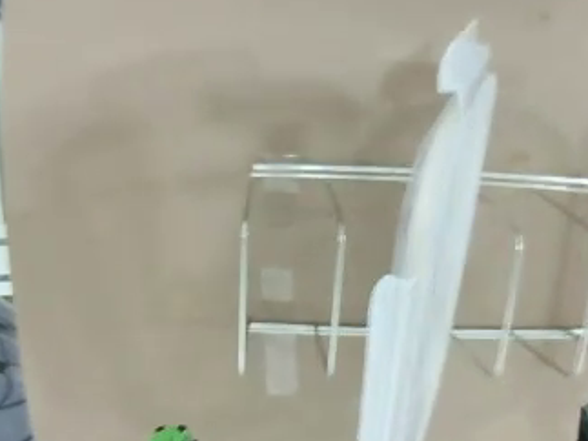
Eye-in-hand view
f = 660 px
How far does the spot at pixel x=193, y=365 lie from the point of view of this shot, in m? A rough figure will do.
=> 0.37 meters
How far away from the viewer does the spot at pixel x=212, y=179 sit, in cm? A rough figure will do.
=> 35 centimeters
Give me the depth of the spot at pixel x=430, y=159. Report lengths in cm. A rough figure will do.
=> 18 centimeters
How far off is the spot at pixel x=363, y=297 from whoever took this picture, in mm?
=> 364 millimeters
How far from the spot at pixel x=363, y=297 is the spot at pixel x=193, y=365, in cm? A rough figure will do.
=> 10 centimeters
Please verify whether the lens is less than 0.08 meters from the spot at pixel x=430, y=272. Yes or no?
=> no
